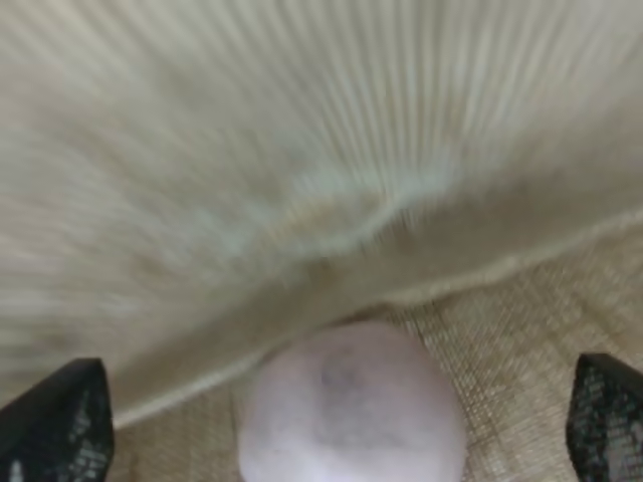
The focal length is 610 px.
Prompt: If I drew a straight line from the spot at 72,446 to the spot at 577,447, how long would it be, in centimetres?
Response: 8.9 cm

Prompt: Taking 7 cm as the threshold, is the spot at 598,451 beyond it from the camera?
Response: yep

Prompt: What's the spatial distance between the spot at 33,411 and the spot at 590,415, in centimetres?
Response: 9.3 cm

Prompt: does the camera sit more than 6 cm from the spot at 33,411
Response: yep

Prompt: distance from camera to the spot at 579,434, in centimetres?
Response: 11.5 cm

